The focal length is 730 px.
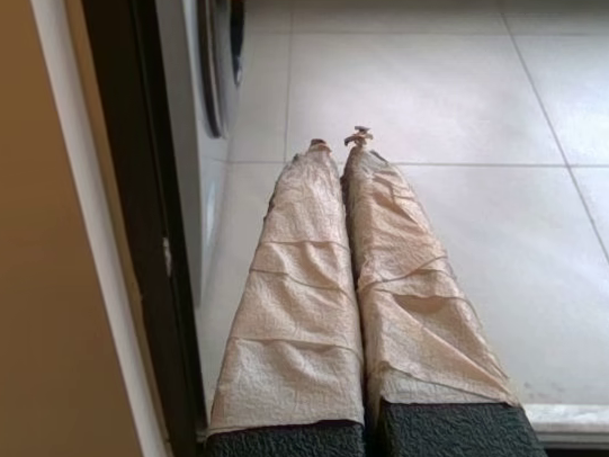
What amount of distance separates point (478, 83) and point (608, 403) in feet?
2.966

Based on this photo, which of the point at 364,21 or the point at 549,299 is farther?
the point at 364,21

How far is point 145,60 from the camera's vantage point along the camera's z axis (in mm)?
571

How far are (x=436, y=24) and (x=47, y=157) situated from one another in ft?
5.472

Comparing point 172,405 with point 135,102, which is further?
point 172,405

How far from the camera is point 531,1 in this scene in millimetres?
2103

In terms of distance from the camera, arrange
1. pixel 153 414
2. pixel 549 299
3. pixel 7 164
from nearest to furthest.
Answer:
pixel 7 164 < pixel 153 414 < pixel 549 299

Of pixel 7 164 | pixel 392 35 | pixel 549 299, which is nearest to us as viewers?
pixel 7 164

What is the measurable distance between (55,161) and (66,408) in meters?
0.321

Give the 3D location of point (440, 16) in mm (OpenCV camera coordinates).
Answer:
(377, -595, 2047)

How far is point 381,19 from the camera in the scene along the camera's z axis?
204.1 centimetres

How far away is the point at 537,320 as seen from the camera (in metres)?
1.272

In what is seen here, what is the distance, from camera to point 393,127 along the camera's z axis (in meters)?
1.680

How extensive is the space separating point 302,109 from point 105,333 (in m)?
1.155

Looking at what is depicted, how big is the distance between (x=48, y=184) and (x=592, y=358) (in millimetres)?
971

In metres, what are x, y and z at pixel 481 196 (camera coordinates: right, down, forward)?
(0.357, -0.067, 1.506)

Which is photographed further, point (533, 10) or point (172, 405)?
point (533, 10)

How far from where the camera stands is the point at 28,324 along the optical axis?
654 millimetres

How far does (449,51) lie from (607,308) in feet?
2.894

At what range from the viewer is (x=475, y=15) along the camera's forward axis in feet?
6.742

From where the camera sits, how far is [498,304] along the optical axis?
51.03 inches

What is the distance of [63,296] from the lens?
0.628m

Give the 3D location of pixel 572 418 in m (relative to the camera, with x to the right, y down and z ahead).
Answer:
(0.399, 0.283, 1.120)
